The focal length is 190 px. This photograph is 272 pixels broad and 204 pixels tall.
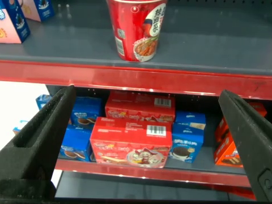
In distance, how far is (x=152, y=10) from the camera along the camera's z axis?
10.46 inches

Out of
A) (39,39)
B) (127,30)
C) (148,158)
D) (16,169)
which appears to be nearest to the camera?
(16,169)

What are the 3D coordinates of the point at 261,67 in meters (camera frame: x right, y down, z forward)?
(0.219, -0.061, 0.334)

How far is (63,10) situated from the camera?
1.599 ft

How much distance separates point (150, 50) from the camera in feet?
1.06

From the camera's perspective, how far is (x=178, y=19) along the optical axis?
0.47 m

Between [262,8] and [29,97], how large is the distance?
31.96 inches

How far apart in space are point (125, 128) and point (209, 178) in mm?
348

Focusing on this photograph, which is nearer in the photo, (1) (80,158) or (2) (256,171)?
(2) (256,171)

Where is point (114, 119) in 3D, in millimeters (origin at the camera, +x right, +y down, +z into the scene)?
(-69, 54, 583)

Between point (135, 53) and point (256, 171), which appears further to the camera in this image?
point (135, 53)

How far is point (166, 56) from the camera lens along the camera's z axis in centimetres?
35.0

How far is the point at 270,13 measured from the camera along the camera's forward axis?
0.50 meters

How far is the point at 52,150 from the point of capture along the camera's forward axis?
0.09 meters

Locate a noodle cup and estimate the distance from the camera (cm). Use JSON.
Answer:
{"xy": [137, 28], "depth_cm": 28.2}

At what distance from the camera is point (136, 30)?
284 mm

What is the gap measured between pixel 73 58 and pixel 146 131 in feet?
1.02

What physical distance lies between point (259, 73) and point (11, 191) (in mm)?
376
